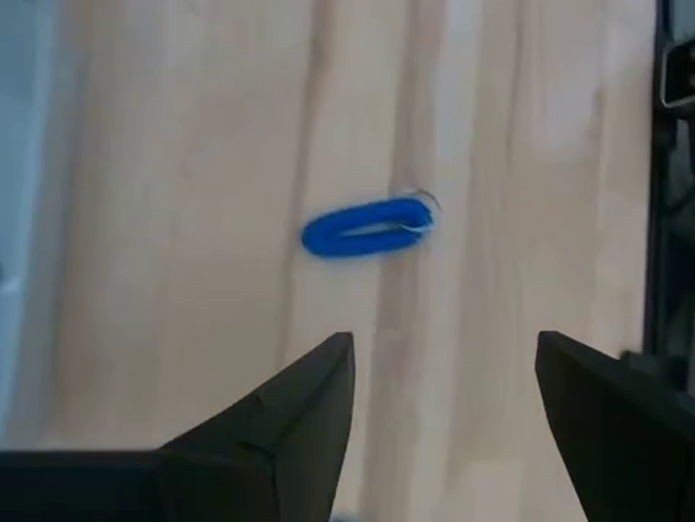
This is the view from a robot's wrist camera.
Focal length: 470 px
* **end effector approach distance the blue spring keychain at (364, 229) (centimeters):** 12.1
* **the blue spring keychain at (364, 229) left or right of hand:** left
